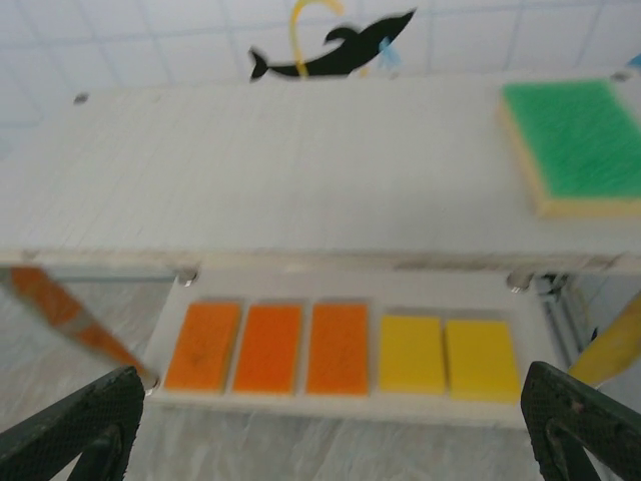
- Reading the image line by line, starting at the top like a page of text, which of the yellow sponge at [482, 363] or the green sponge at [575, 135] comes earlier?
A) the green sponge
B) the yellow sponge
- A)
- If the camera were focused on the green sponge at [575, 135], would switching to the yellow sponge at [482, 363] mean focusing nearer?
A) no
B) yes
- A)
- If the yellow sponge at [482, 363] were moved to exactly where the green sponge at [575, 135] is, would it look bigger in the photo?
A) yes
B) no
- A)
